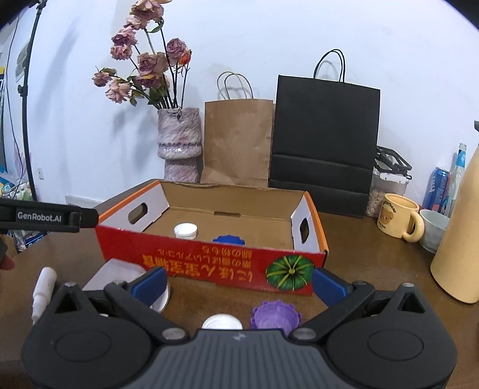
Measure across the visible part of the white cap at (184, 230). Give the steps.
Real size ≈ 4.4 cm
Edge pixels: (173, 230), (197, 231)
Apparent size = √((197 - 173)² + (231 - 230)²) = 24 px
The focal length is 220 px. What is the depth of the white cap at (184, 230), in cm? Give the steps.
Distance = focal length · real size / apparent size = 220 · 4.4 / 24 = 40.3 cm
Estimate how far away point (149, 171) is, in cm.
79.2
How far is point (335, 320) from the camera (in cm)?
6.2
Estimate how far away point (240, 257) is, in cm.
26.0
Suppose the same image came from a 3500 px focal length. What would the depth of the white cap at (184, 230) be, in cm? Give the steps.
Distance = focal length · real size / apparent size = 3500 · 4.4 / 24 = 641.7 cm
